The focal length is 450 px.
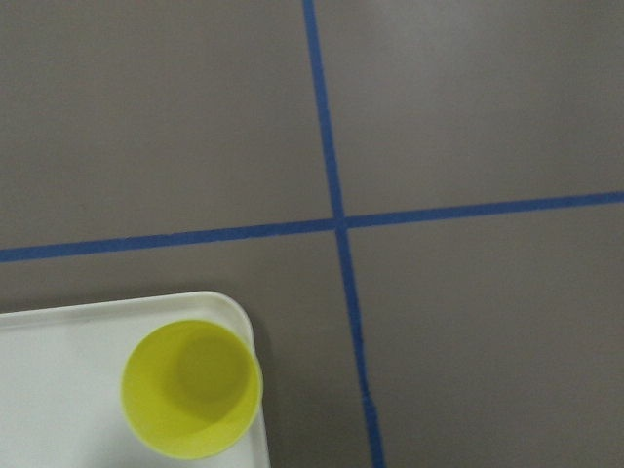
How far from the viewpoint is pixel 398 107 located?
16.02 inches

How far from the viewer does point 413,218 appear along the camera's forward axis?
0.387m

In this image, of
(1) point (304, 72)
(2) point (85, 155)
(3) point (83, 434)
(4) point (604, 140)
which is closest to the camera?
(3) point (83, 434)

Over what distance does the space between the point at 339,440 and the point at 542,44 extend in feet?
1.346

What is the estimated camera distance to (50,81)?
1.217 feet

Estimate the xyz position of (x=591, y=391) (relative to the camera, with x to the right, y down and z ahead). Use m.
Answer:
(0.232, 0.129, 0.376)

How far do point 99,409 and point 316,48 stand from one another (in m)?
0.344

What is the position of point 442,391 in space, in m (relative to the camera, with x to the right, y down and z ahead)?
(0.103, 0.123, 0.360)

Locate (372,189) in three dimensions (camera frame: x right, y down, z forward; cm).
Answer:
(5.2, -4.0, 38.8)

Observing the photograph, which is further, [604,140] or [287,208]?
[604,140]

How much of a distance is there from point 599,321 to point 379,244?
0.202 metres

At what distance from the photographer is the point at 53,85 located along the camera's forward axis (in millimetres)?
371

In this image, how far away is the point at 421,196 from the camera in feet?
1.286

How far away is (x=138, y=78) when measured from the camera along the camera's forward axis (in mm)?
381

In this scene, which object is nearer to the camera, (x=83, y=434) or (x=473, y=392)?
(x=83, y=434)

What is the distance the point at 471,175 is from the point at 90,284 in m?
0.328

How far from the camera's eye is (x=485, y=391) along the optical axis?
0.365 metres

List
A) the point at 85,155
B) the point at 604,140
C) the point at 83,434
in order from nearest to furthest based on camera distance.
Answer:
the point at 83,434, the point at 85,155, the point at 604,140

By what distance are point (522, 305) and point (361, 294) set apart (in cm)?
13.9

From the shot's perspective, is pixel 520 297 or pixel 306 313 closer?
pixel 306 313

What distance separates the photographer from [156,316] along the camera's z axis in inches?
13.42

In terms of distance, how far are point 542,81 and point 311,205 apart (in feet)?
0.847

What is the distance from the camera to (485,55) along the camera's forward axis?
1.412ft
